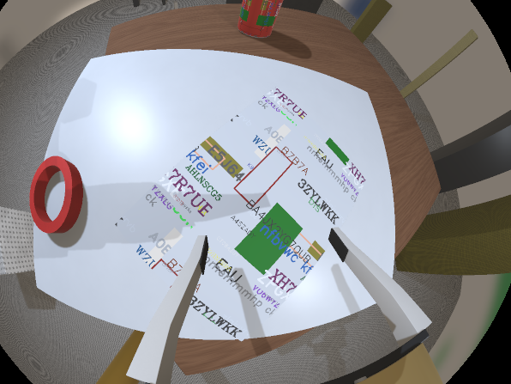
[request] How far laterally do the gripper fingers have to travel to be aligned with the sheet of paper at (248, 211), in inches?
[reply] left by 0.6 in
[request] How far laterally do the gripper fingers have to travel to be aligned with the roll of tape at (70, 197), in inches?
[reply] left by 8.9 in
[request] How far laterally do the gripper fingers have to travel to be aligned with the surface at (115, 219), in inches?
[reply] left by 6.8 in
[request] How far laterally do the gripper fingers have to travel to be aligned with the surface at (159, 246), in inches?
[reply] left by 4.5 in
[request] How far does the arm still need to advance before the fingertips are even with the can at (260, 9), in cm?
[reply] 19.5 cm
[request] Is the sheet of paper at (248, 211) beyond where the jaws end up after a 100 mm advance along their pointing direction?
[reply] no
